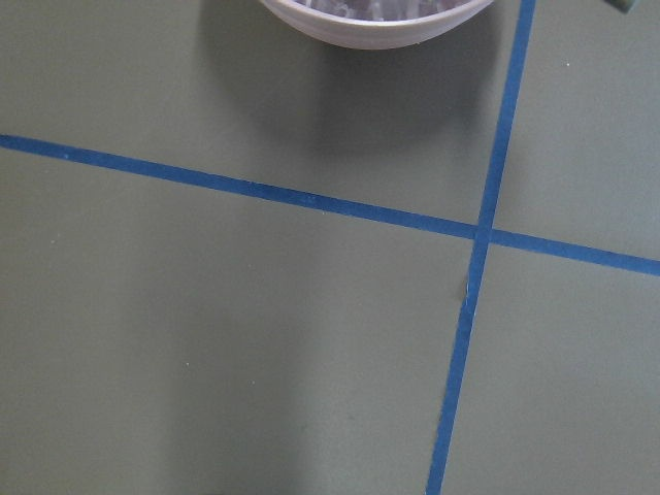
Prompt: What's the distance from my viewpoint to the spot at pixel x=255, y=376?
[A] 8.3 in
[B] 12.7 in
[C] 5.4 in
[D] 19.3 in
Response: B

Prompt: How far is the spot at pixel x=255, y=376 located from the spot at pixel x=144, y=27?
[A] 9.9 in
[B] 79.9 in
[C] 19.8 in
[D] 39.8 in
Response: A

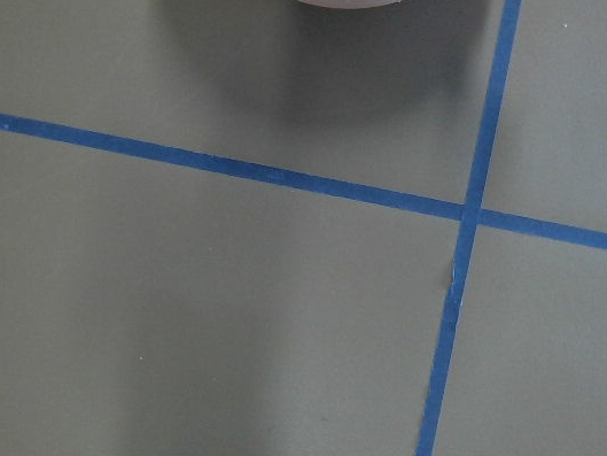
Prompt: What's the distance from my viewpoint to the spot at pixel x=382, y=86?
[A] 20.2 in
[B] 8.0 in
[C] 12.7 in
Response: C

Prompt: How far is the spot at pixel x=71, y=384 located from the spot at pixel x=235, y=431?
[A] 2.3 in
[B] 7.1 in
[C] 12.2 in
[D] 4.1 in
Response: D

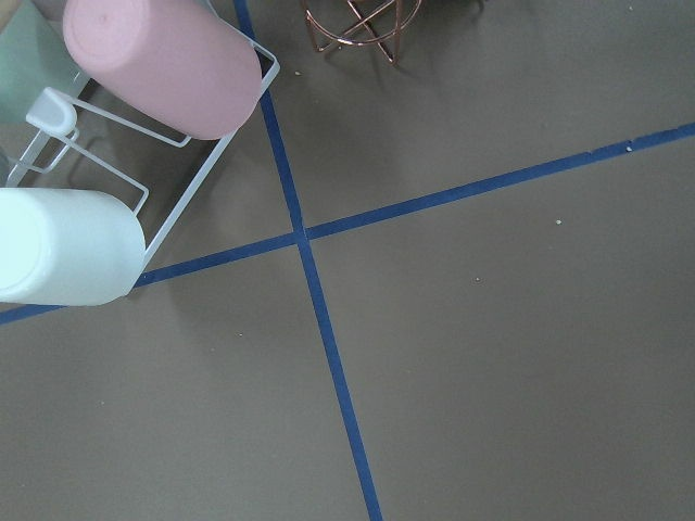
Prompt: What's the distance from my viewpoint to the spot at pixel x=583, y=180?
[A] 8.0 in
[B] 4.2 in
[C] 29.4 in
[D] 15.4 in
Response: D

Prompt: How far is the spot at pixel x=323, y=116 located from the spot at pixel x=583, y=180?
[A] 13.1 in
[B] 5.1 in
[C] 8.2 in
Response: C

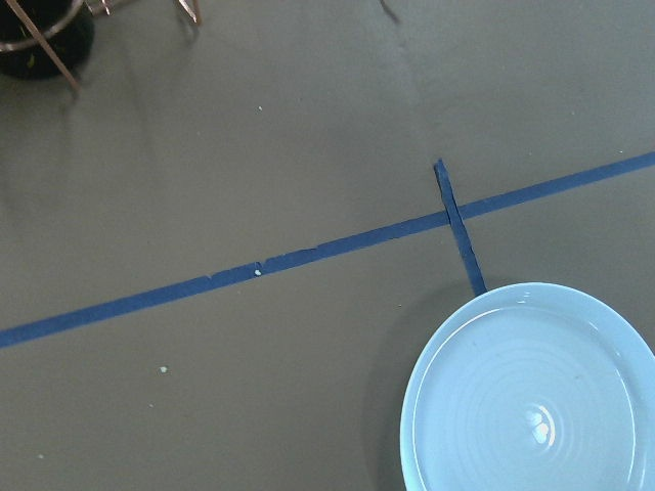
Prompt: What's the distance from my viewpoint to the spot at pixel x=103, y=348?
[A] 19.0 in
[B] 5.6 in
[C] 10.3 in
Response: C

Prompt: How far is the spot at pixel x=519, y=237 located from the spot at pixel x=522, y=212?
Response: 0.7 in

